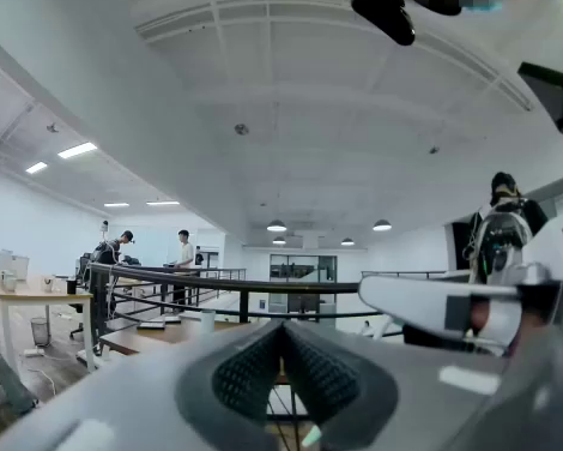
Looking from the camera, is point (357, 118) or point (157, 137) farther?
point (357, 118)

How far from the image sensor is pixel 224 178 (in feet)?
13.910

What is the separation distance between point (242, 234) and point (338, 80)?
5.502 meters

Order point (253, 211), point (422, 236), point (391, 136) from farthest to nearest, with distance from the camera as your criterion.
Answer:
1. point (253, 211)
2. point (422, 236)
3. point (391, 136)

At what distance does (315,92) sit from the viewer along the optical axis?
7.357 feet

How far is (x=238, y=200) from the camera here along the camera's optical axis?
5.589 meters

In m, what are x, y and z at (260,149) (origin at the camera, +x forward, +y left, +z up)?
(3.500, 0.418, 1.548)

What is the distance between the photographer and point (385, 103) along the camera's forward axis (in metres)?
2.257

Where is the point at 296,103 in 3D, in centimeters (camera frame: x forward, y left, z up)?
(244.0, -23.4, 183.6)

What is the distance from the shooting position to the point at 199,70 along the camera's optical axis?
1793 mm

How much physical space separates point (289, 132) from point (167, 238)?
4.807 m

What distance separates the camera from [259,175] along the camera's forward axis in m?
4.478

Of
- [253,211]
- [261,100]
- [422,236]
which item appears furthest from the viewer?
[253,211]

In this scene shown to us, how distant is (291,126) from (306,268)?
5.391m

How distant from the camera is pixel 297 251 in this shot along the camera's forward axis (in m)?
7.172

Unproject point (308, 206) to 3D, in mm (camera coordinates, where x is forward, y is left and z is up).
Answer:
(6049, -911, 630)

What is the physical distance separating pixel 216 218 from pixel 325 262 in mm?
4734

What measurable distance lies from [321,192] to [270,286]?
438.4 centimetres

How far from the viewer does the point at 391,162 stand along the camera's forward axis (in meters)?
3.567

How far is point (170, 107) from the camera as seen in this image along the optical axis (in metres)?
1.974

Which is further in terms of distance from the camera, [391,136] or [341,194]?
[341,194]

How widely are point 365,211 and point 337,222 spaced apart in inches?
53.34
